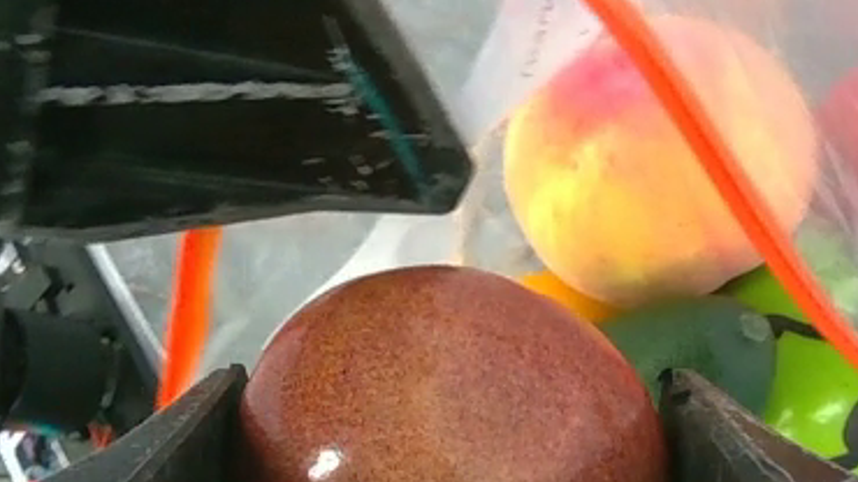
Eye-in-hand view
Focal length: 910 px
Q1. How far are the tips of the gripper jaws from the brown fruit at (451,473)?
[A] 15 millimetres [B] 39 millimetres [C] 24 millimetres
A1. [B]

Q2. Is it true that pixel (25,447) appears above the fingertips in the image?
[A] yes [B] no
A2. [B]

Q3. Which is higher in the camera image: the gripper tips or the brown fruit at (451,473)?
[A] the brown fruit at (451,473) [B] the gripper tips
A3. [B]

